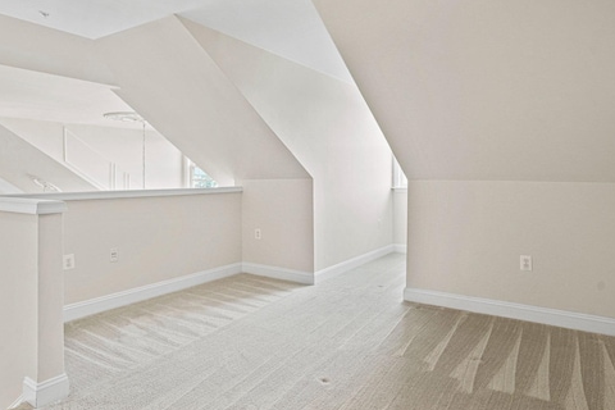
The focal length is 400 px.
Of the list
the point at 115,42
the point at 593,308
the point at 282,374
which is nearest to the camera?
the point at 282,374

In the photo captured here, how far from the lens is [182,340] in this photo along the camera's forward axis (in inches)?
116

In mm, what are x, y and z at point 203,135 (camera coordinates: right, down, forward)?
(-1141, -774, 4424)

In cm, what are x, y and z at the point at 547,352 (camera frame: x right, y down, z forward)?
(158, 97, 259)

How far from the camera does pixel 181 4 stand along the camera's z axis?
9.24ft

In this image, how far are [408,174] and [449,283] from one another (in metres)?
1.04

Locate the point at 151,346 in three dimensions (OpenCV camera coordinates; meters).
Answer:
(-1.06, 0.97, 2.84)

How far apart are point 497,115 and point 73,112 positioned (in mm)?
5580

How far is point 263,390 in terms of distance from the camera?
2245 millimetres

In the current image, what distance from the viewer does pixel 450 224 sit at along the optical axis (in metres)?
3.49

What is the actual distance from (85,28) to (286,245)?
2.76 meters

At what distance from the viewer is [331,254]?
4.63 metres

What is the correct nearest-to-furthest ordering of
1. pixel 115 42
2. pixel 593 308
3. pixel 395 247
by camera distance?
pixel 593 308
pixel 115 42
pixel 395 247

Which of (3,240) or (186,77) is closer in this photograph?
(3,240)

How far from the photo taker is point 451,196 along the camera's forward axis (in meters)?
3.47

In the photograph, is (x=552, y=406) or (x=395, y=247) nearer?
(x=552, y=406)

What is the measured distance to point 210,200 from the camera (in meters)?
4.50

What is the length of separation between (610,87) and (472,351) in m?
1.86

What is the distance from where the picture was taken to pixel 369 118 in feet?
17.7

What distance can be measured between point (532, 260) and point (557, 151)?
0.89 metres

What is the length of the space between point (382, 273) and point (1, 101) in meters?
4.94

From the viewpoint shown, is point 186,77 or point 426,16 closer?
point 426,16

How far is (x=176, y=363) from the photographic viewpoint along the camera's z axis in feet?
8.47
